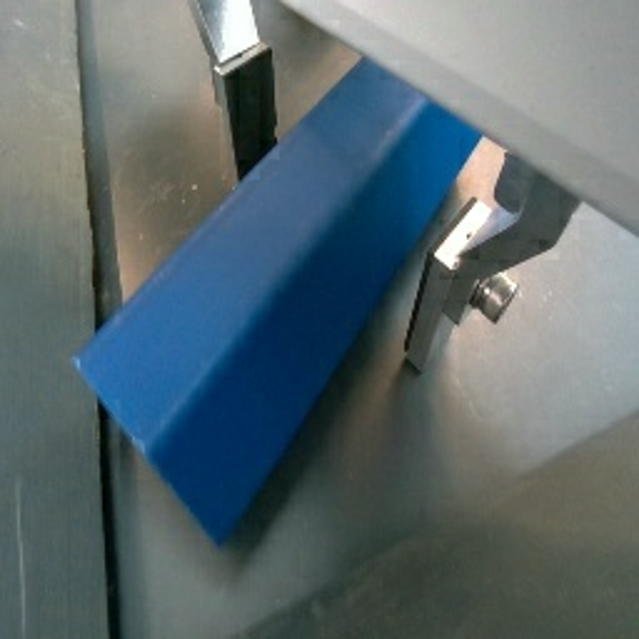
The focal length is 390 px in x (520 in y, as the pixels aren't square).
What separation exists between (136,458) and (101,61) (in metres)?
0.183

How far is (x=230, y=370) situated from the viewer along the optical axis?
81 millimetres

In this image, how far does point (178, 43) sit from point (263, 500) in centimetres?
20.2

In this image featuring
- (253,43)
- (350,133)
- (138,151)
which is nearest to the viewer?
(350,133)

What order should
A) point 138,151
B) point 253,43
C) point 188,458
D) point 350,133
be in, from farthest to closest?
1. point 138,151
2. point 253,43
3. point 350,133
4. point 188,458

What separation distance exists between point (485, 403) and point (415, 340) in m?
0.026

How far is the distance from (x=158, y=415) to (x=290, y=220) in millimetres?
46

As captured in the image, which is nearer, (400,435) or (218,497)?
(218,497)

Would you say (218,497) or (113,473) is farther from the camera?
(113,473)

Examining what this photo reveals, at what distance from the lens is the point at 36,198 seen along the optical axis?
136 mm

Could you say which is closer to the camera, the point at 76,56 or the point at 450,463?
the point at 450,463

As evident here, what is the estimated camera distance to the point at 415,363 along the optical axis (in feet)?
0.417

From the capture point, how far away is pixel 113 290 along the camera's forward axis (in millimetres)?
146

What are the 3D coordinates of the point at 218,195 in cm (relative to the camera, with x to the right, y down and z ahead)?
(-4.0, -4.0, 16.7)

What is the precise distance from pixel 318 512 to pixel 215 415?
0.146ft

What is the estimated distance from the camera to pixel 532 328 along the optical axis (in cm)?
13.4

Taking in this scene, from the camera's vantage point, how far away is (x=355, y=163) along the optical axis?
10.5 cm

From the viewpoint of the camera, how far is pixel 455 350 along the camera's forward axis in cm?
13.1

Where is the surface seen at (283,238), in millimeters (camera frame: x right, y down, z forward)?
(-7, -15, 94)

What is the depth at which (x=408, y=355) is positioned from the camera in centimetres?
12.8

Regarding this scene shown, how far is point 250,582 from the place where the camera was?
10.2 centimetres

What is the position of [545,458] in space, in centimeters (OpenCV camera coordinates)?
(6.9, 3.1, 11.5)

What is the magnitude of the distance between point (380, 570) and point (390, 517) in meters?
0.014
